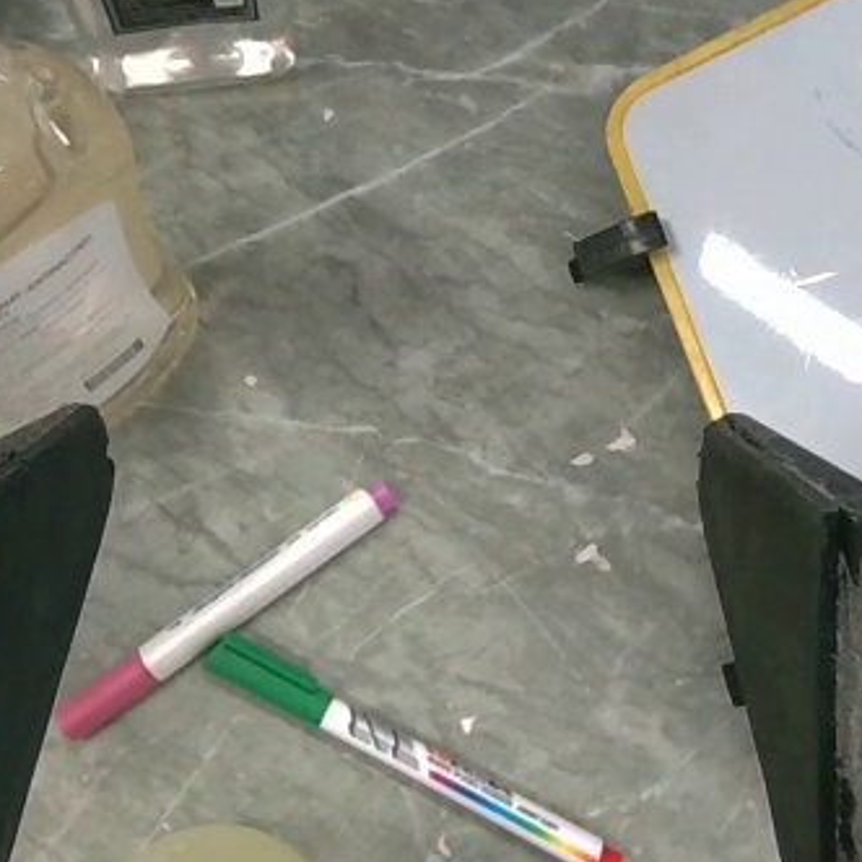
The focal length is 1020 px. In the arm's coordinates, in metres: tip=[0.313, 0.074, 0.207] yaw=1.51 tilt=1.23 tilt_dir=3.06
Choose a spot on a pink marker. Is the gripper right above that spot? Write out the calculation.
Pink marker: at (357, 515)
Where the gripper would land: (390, 565)
Offset right in the image ≈ -0.012 m
Offset up in the image ≈ 0.014 m
Image right, in the arm's axes = (cos(yaw), sin(yaw)) = (cos(1.51), sin(1.51)) = (0.061, 0.998)
Image up, in the arm's axes = (-sin(yaw), cos(yaw)) = (-0.998, 0.061)
Move = offset right × image right + offset up × image up = -0.012 × (0.061, 0.998) + 0.014 × (-0.998, 0.061) = (-0.015, -0.011) m
Target = tip + move = (0.313, 0.074) + (-0.015, -0.011) = (0.298, 0.063) m
Distance to move = √((-0.015)² + (-0.011)²) = 0.019 m
Lined up (within 0.02 m)? 0.019 < 0.02, so yes
